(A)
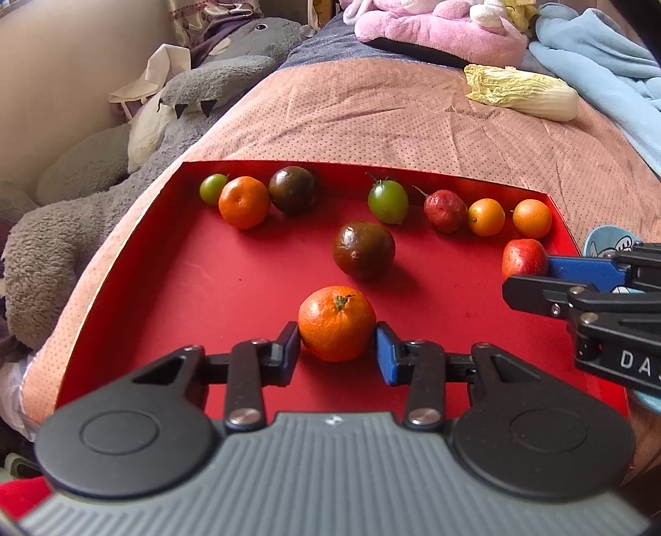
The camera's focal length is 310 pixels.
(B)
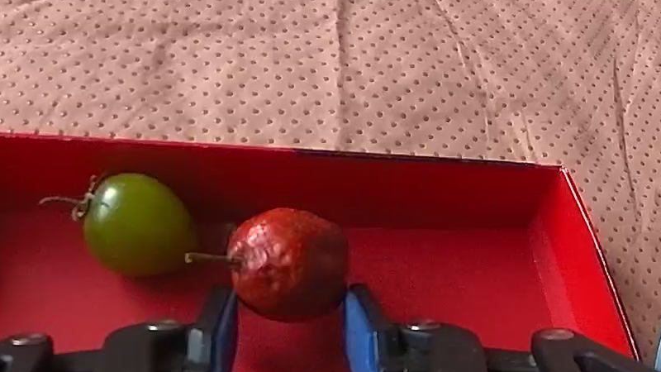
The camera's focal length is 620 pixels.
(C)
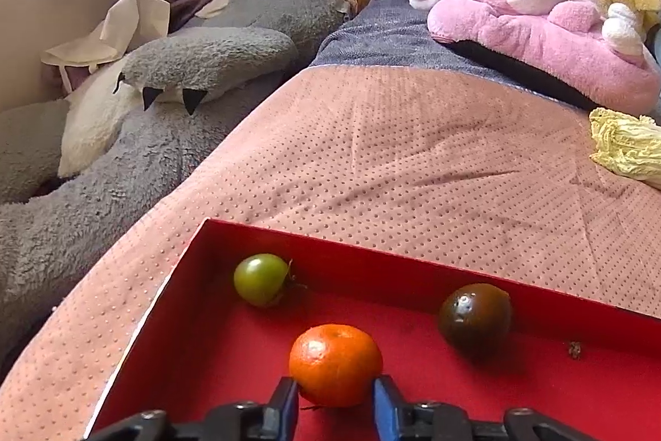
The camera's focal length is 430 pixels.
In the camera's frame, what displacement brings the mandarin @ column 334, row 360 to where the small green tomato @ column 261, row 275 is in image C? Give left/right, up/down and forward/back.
Left: 3.5 centimetres / up: 3.1 centimetres / forward: 5.2 centimetres
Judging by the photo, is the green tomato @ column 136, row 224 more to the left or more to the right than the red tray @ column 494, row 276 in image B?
Left
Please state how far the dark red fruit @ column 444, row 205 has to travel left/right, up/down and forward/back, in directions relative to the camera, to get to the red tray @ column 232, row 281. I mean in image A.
Left: 15.3 centimetres / down: 5.5 centimetres / back: 1.7 centimetres
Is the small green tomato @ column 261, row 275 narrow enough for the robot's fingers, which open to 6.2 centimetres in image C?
Yep
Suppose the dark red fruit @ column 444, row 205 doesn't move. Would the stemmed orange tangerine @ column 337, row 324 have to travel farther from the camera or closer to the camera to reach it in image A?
Farther
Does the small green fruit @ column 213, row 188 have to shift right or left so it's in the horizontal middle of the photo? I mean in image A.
Right
